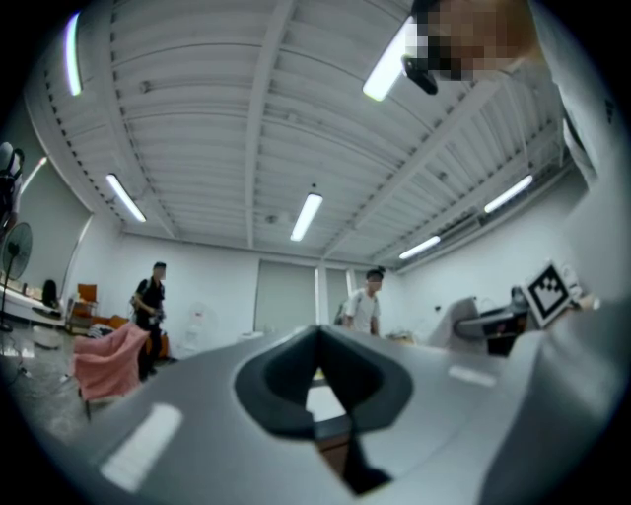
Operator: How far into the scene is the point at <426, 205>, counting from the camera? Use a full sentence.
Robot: Seen from the camera, the point at <426, 205> lies at a depth of 2.40m.
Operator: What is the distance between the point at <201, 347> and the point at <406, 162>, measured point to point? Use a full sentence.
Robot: The 3D distance between the point at <201, 347> and the point at <406, 162> comes to 4.72m.
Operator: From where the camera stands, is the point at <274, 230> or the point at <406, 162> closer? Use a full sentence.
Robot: When the point at <274, 230> and the point at <406, 162> are compared by distance to the camera, the closer is the point at <406, 162>.
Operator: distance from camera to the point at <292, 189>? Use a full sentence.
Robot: Along the camera's viewing axis, the point at <292, 189> is 2.10m out.
